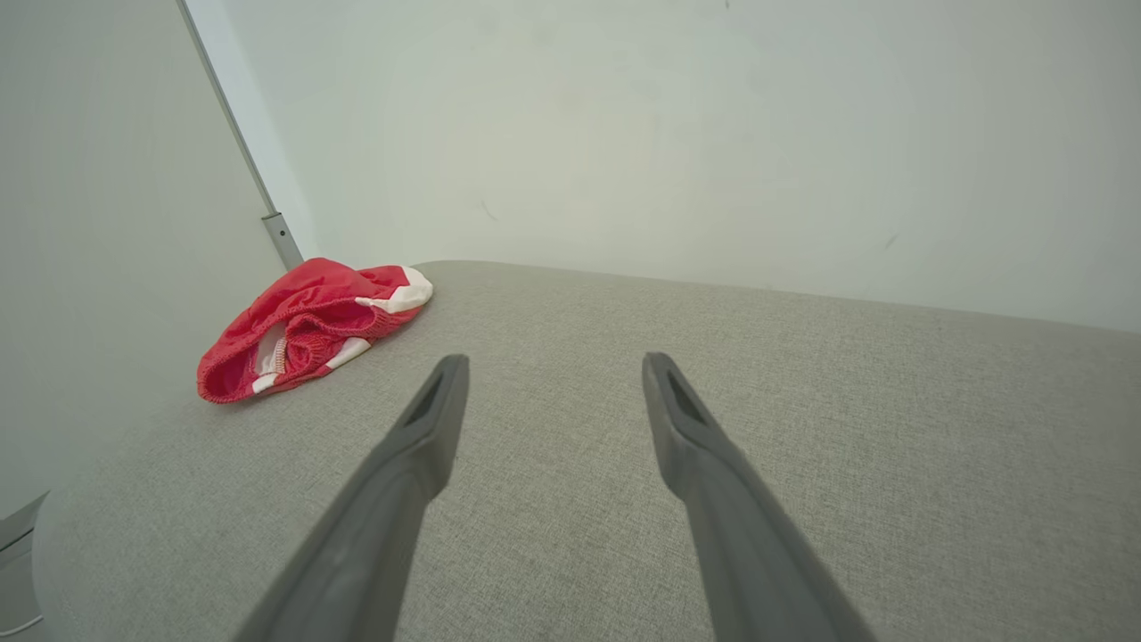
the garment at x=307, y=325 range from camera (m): 0.368
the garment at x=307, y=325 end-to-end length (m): 0.229
